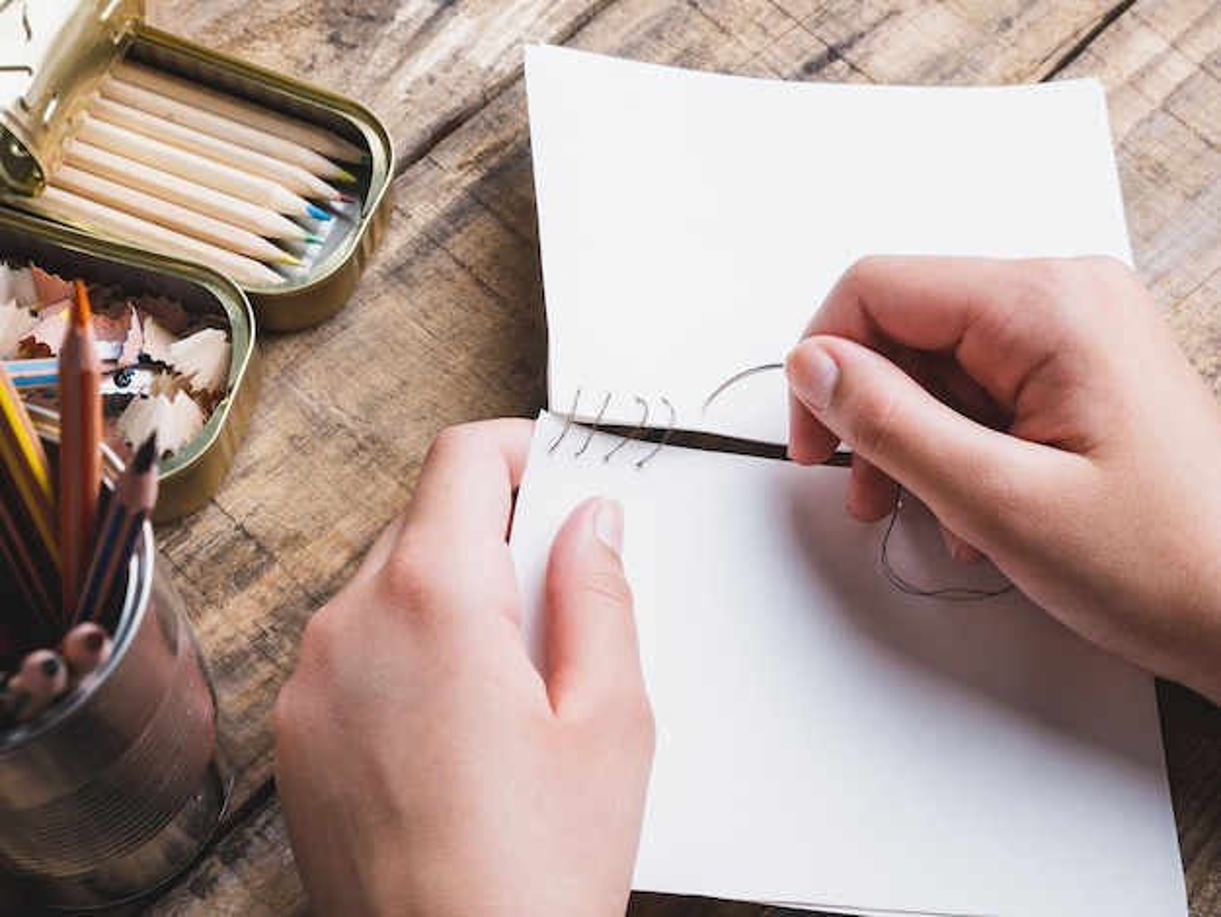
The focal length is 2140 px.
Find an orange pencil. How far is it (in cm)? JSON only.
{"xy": [78, 449], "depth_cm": 44.6}
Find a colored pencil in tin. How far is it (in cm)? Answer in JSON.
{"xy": [119, 535], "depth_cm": 45.0}
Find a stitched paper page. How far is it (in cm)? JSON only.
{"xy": [773, 211], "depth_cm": 65.7}
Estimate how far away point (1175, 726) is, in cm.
59.5
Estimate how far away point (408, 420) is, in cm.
62.5
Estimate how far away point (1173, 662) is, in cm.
57.5
